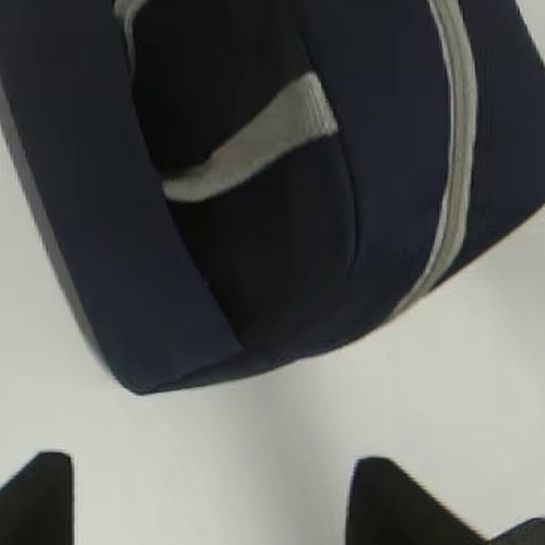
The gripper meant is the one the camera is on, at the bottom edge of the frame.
how much to move the arm left or right and up or down so it lines up with the zipper at (462, 96)
Give it in centimetres. Just the number. Count right and up as positive.
=> +9.0, +5.7
